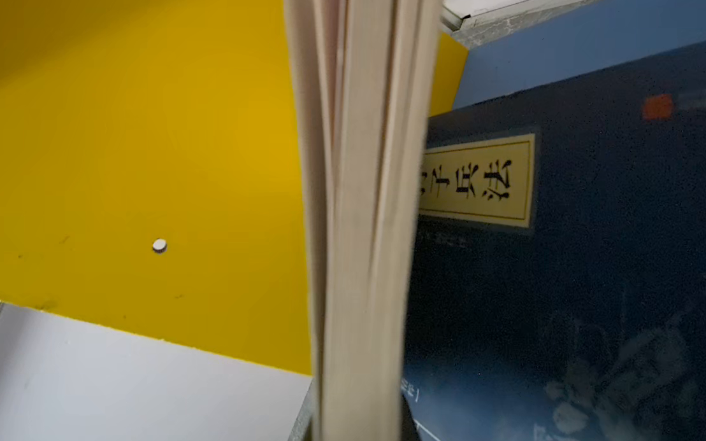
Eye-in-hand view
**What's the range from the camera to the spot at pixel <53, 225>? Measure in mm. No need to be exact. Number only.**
176

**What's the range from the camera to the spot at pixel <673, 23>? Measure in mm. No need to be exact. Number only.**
155

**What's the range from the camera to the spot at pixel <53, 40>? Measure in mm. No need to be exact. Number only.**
170

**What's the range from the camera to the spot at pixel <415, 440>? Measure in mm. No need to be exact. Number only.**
79

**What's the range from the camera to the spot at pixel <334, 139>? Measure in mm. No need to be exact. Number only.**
76

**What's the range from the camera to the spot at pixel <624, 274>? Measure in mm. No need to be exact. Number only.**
99

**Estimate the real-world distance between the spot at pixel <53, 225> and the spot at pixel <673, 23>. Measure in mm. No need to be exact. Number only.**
254

